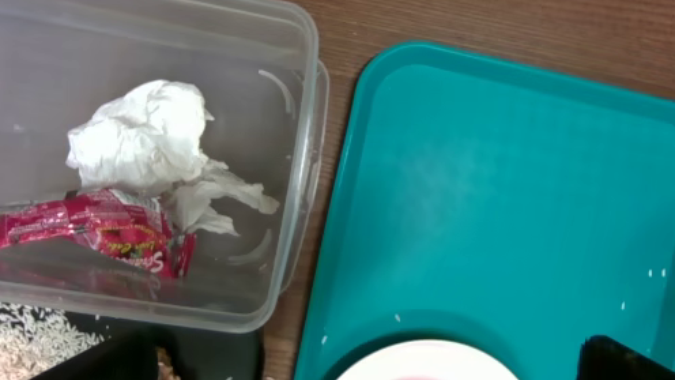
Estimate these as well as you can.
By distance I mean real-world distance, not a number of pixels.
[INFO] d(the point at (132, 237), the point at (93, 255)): 2.2 inches
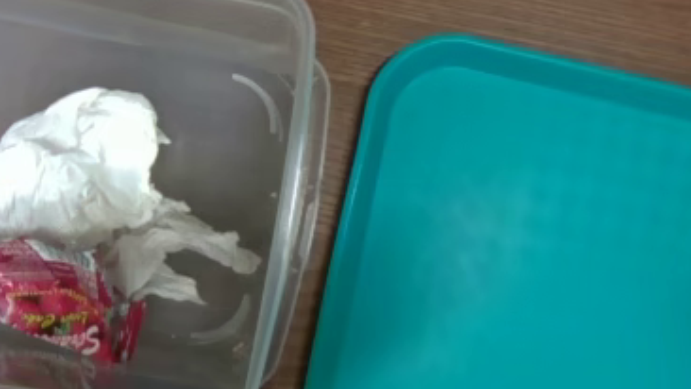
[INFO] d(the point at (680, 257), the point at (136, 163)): 12.1 inches
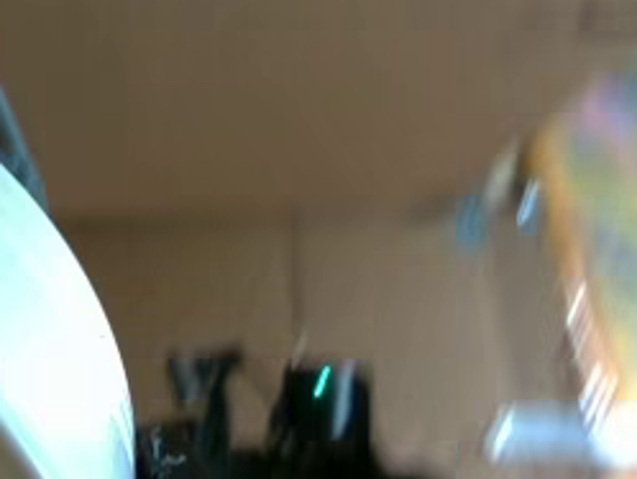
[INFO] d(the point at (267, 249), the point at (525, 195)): 17.3 inches
